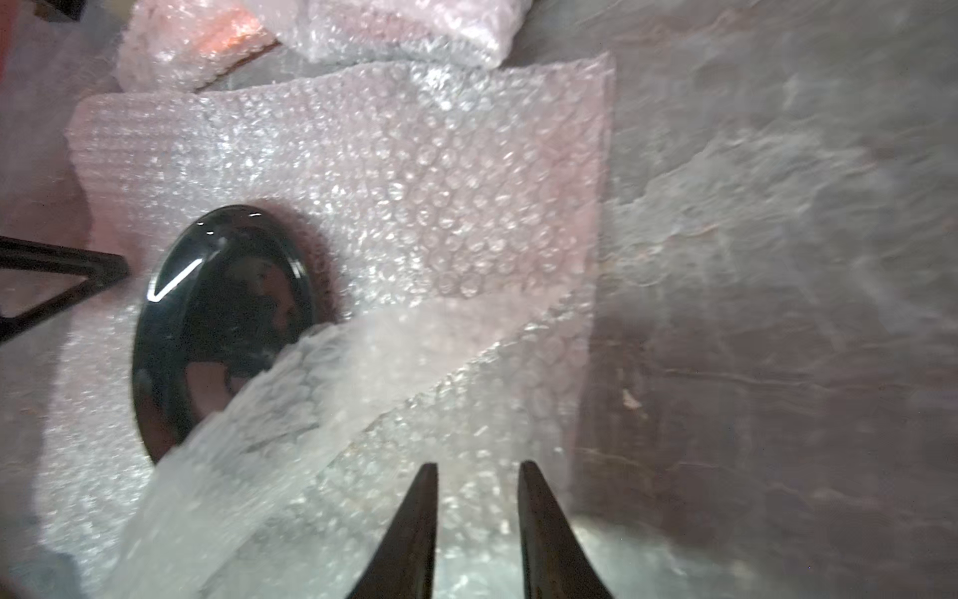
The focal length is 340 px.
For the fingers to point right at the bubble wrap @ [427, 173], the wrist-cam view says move up.
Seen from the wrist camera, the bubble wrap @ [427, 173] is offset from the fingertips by 2.5 cm left.
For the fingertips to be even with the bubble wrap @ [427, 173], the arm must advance 11.7 cm.
